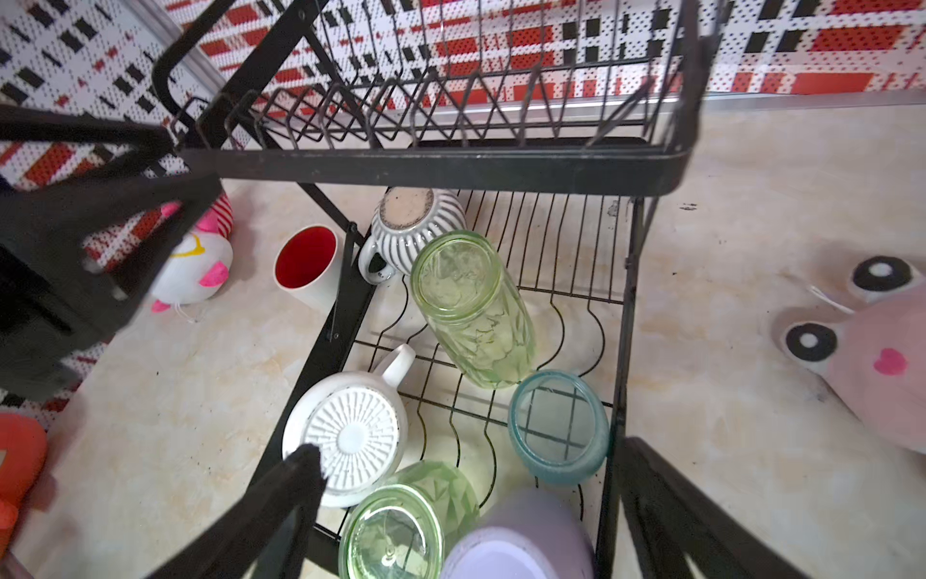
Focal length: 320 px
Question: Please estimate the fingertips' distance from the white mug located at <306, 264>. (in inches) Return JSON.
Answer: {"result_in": 15.3}

